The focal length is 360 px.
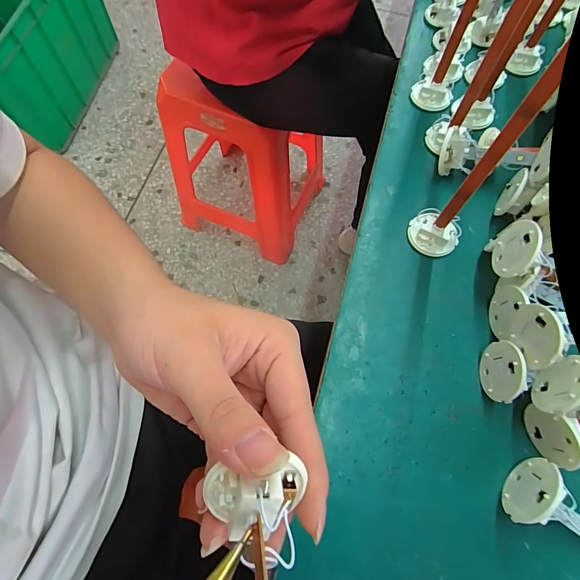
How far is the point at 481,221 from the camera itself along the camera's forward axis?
30.1 centimetres

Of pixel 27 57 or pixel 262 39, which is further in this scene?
pixel 27 57

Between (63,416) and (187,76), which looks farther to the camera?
(187,76)

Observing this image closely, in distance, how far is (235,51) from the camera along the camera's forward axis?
0.56 metres

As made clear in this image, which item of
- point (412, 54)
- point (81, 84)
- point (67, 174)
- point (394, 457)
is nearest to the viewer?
point (394, 457)

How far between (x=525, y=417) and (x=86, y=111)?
5.194 feet

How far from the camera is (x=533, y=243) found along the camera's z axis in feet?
0.75

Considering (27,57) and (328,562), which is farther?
(27,57)

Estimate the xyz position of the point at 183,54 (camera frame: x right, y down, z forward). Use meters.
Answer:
(-0.182, -0.400, 0.615)

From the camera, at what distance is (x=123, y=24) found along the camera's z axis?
5.104 ft

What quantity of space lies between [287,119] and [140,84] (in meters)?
1.09

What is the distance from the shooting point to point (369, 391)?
0.25 m

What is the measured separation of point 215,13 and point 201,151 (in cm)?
60.4

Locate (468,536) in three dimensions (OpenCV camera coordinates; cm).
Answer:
(10.7, 14.8, 21.7)

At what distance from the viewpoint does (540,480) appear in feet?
0.68

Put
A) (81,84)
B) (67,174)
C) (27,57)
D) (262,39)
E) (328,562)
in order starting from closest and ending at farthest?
(328,562) → (67,174) → (262,39) → (27,57) → (81,84)

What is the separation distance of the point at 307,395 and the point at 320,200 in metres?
1.13

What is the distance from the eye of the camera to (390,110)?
0.35 m

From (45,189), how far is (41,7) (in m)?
1.28

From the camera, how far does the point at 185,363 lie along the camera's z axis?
5.39 inches

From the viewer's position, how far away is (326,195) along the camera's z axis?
1.24 m

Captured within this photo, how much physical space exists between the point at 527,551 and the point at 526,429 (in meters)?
0.07

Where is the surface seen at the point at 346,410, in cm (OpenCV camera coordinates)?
(3.8, 8.2, 24.5)
